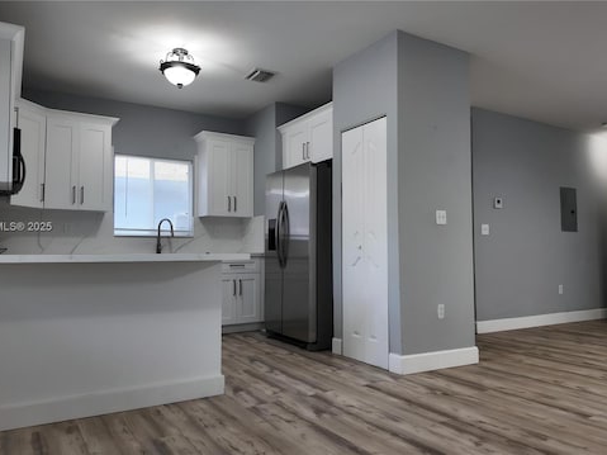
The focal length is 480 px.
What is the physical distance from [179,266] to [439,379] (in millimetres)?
2031

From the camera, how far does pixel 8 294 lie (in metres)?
2.48

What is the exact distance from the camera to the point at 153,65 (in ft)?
14.4

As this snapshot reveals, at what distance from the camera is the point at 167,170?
5.80 meters

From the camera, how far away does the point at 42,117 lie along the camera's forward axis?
15.1 feet

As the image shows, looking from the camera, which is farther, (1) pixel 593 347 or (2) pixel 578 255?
(2) pixel 578 255

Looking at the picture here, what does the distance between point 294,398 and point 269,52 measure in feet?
9.34

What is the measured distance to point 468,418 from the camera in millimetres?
2647

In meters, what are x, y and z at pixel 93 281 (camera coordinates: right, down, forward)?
(-1.21, 0.31, 2.71)

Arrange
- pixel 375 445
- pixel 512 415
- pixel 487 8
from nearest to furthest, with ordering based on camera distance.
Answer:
pixel 375 445 < pixel 512 415 < pixel 487 8

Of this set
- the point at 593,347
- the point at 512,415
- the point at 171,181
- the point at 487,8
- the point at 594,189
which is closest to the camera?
the point at 512,415

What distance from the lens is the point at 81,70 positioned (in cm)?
451

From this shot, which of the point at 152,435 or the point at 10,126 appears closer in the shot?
the point at 152,435

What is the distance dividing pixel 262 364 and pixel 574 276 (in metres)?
4.76

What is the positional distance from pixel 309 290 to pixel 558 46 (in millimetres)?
3010

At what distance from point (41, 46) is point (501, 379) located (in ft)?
14.8

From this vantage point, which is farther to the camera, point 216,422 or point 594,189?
point 594,189

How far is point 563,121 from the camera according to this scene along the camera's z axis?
20.5 ft

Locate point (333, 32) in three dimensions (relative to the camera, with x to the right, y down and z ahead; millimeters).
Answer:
(239, -1538, 3751)

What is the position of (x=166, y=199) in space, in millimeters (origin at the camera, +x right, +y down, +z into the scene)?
(-1669, -339, 5761)

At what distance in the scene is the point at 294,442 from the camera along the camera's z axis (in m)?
2.32

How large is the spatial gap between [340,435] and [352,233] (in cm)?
205

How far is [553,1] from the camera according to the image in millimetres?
3299
